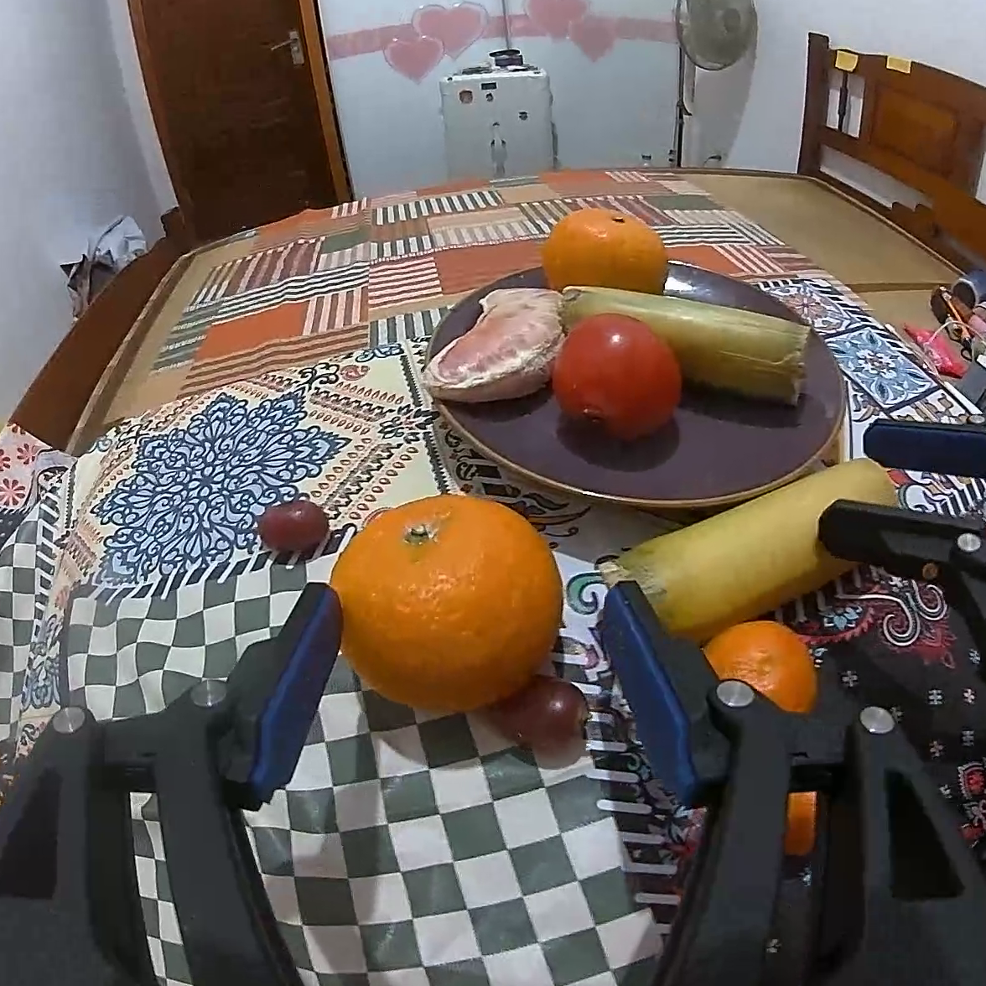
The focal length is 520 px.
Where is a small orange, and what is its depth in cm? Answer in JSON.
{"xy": [449, 591], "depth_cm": 10.9}
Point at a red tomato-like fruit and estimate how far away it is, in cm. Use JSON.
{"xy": [617, 375], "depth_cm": 17.3}
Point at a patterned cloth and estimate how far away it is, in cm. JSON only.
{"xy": [435, 864], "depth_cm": 10.5}
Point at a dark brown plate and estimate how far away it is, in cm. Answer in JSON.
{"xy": [724, 451], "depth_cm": 18.7}
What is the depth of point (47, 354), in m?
1.185
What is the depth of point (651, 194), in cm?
102.4
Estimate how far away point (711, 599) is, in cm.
12.5
